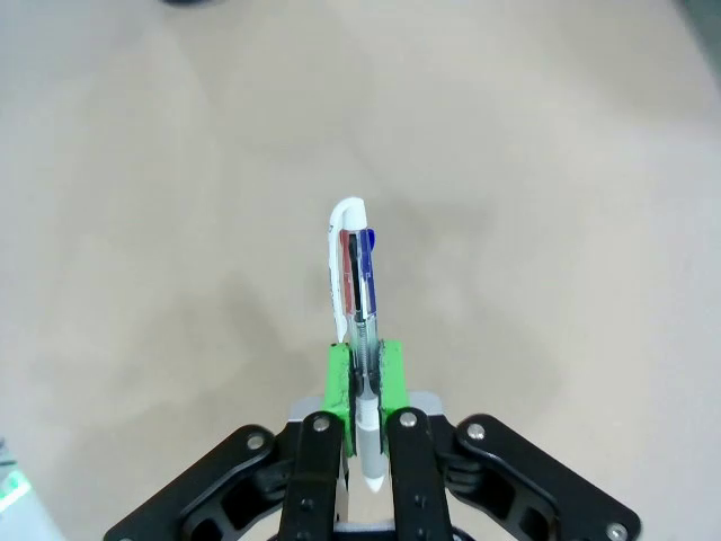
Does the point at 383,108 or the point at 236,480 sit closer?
the point at 236,480

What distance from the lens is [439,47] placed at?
0.591 ft

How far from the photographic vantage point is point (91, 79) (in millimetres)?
185

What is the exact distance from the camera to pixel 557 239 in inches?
7.51

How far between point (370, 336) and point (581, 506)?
0.084 m

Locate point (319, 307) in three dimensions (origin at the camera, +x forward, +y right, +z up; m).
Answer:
(0.197, -0.020, -0.014)

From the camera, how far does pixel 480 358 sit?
0.652 feet

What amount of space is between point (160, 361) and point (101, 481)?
0.114 metres

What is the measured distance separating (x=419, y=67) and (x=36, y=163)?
0.768ft

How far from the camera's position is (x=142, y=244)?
7.70 inches

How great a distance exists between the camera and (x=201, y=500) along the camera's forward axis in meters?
0.076

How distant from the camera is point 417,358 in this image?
7.84 inches

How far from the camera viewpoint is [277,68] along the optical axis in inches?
7.22

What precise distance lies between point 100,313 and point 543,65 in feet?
0.911

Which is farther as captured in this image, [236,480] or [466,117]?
[466,117]

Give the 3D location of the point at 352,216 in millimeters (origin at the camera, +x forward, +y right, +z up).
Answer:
(123, -3, 18)

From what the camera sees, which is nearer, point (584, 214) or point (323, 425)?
point (323, 425)
